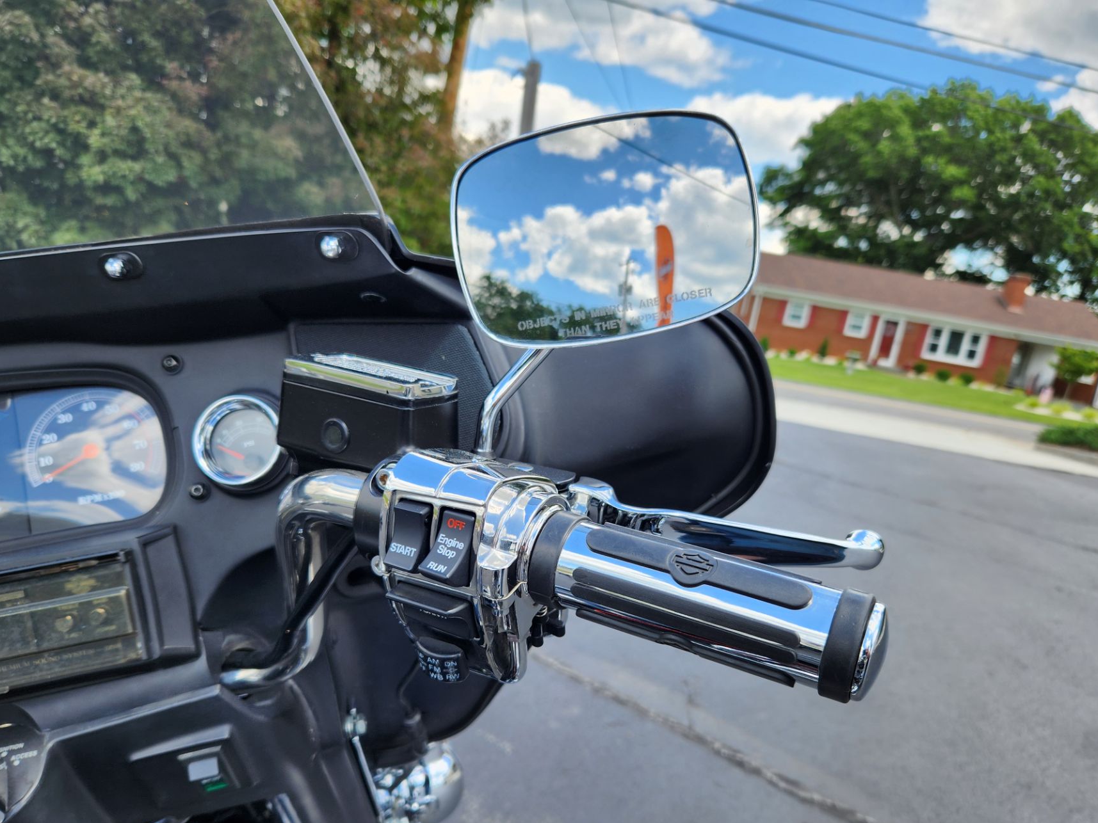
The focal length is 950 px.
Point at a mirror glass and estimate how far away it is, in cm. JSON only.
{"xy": [605, 230], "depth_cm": 45.3}
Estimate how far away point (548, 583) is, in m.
0.34
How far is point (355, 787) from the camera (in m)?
0.54
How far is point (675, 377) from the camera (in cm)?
59.1
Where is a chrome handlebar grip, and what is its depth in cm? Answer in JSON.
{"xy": [711, 606], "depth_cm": 31.2}
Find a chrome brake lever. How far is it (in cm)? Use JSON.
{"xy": [727, 532], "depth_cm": 36.9}
